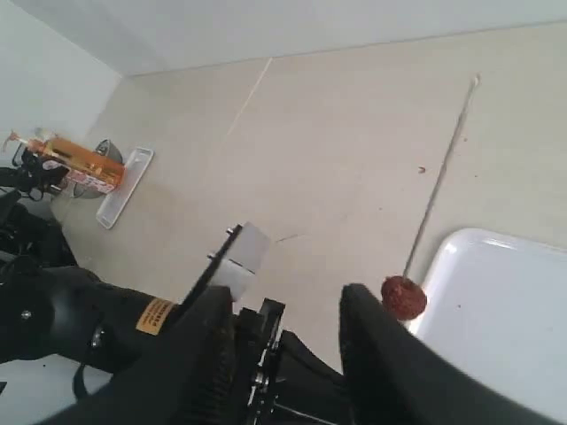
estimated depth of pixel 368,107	66 centimeters
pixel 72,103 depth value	209 centimeters
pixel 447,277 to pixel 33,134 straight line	211 centimeters
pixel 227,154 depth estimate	93 centimeters
